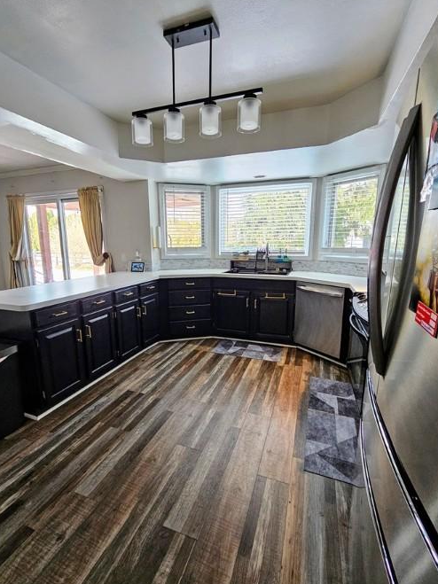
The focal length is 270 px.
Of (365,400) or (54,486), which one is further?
(54,486)

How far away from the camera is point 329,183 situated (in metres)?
3.65

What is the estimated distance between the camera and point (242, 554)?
1266 mm

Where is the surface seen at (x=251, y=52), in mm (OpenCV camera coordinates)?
(214, -1616, 1839)

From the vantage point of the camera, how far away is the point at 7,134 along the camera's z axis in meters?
2.26

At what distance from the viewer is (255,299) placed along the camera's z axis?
366 centimetres

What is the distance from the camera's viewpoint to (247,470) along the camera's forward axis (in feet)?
5.65

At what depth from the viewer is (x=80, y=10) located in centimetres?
145

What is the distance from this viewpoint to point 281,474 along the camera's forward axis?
169 centimetres

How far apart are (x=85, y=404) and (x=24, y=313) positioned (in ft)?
3.09

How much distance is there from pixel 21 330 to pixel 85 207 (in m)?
2.56

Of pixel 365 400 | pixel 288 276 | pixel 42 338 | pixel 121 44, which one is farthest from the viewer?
pixel 288 276

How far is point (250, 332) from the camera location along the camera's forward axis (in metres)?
3.77

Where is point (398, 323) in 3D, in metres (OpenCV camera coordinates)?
(0.48, 0.08, 0.74)

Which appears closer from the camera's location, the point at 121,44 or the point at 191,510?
the point at 191,510

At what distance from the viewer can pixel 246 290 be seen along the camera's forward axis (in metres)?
3.69

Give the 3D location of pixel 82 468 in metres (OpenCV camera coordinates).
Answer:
(-0.88, 1.12, 1.70)

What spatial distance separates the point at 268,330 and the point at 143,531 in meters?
2.64

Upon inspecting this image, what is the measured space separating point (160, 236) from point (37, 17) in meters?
2.67

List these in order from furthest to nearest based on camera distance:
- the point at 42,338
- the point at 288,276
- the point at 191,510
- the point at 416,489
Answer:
1. the point at 288,276
2. the point at 42,338
3. the point at 191,510
4. the point at 416,489

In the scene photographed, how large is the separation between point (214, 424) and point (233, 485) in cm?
55

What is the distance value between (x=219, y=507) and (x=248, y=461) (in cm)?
37
